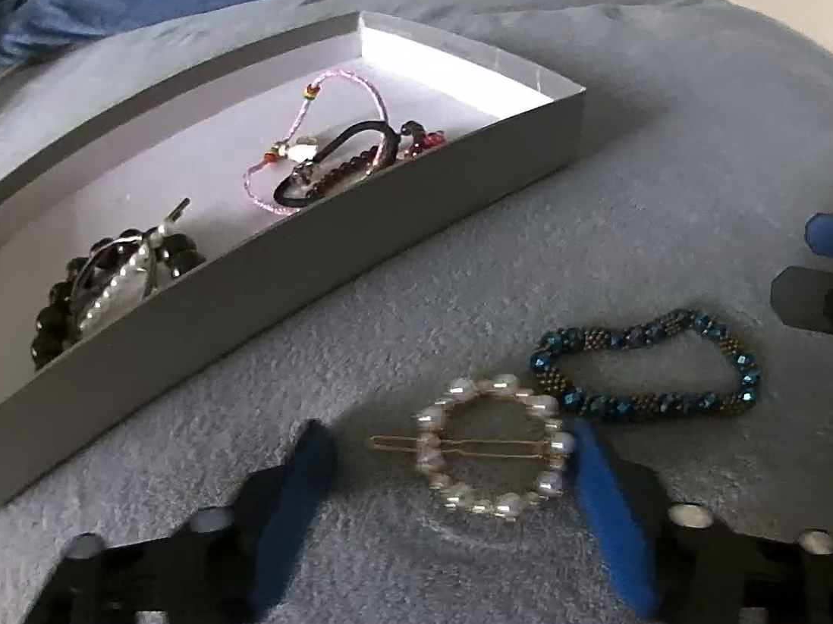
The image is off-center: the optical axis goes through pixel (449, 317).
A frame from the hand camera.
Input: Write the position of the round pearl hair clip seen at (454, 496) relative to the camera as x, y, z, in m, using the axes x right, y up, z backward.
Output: (0.000, -0.044, -0.104)
